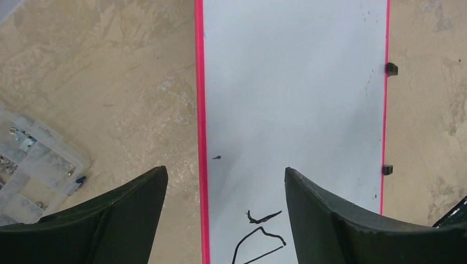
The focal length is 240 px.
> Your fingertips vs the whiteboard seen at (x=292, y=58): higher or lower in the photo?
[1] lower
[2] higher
1
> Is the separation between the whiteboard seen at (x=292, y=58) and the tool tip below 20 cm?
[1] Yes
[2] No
1
